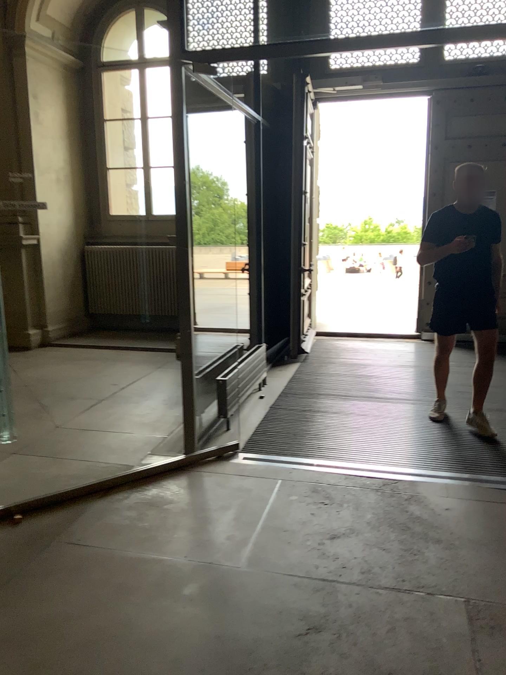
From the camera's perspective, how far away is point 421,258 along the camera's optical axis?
12.6ft

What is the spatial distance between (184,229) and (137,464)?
1.44m

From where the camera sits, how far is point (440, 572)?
7.57 ft

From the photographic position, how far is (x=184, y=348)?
3.38 meters

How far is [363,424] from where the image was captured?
400 centimetres

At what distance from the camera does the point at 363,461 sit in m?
3.38

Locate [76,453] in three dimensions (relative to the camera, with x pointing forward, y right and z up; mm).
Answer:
(3531, -1122, -745)

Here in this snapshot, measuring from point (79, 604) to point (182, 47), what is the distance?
2.81m

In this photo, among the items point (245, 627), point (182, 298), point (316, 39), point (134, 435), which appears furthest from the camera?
point (134, 435)

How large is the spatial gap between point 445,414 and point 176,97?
2.86m

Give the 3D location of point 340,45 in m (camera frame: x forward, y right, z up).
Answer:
(2.92, 0.45, 1.52)

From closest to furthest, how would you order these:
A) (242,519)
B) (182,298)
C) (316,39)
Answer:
(242,519) → (316,39) → (182,298)

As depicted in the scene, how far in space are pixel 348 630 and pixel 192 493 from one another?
1.25m

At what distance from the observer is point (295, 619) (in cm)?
204

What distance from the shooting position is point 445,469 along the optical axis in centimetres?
326

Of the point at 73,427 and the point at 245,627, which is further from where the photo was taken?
the point at 73,427

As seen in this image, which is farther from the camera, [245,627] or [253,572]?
[253,572]

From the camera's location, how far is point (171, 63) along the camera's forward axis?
10.4ft

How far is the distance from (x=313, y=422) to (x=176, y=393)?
4.14 feet

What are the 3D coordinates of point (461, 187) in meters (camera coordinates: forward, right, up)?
(3.63, 1.35, 0.96)

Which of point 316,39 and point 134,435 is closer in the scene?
point 316,39

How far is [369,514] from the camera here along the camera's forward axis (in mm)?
2773

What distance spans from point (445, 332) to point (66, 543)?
9.18ft
